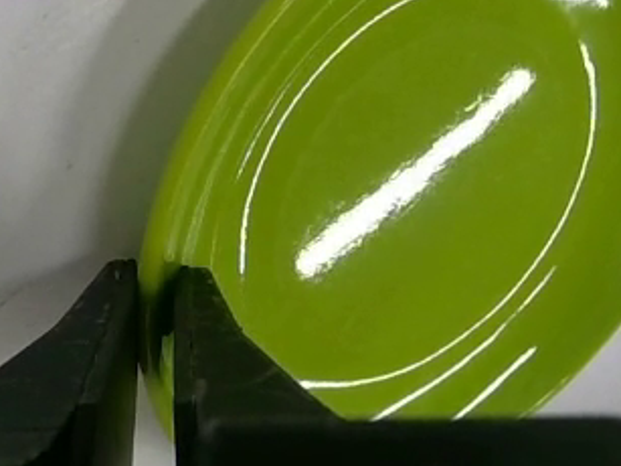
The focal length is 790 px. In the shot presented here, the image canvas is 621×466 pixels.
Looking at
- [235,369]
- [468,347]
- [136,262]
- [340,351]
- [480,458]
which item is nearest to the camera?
[480,458]

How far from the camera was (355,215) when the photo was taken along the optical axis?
16.7 centimetres

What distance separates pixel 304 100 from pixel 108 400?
7.4cm

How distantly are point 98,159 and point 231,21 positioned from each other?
0.108 feet

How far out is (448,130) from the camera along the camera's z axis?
17.0cm

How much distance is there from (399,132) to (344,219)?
2.1cm

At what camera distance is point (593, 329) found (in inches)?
8.77

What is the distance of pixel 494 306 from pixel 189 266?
9.6 cm

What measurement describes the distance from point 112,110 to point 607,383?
0.684ft

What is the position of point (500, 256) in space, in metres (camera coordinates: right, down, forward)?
(0.045, 0.005, 0.201)

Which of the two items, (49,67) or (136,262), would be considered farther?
(136,262)

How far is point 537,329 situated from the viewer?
21.9cm

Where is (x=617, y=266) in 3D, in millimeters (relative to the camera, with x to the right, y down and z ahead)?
(78, 8, 218)

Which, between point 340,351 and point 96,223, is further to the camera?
point 340,351

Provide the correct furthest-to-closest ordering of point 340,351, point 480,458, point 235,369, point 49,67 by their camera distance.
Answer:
point 340,351 → point 49,67 → point 235,369 → point 480,458

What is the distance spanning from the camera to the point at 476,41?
0.530 feet

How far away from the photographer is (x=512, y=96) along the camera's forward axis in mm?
176

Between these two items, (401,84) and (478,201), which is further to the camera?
(478,201)

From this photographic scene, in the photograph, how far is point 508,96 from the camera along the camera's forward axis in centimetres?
17.5

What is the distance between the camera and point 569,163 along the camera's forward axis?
0.197m

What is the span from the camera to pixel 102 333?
0.103 metres

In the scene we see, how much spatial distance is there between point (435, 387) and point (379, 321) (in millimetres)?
35

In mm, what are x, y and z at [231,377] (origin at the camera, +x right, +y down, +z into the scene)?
(-9, 16, 90)
